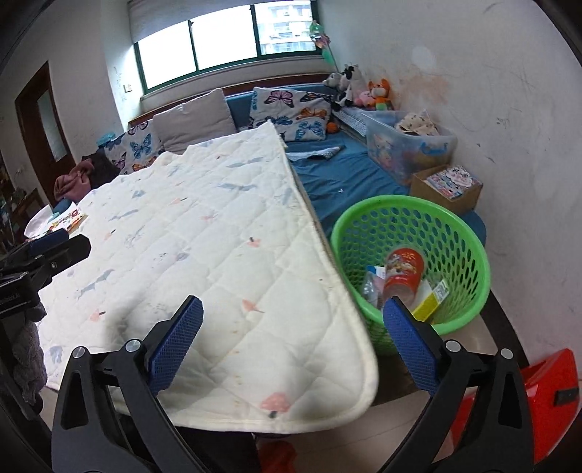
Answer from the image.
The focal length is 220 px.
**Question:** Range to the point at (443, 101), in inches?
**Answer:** Roughly 28.7 in.

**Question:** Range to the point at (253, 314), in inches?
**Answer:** Roughly 8.6 in.

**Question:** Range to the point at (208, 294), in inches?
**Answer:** Roughly 9.5 in.

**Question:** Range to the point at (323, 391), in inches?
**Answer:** Roughly 6.1 in.

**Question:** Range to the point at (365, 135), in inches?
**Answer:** Roughly 45.3 in.

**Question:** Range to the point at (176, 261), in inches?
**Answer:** Roughly 11.2 in.

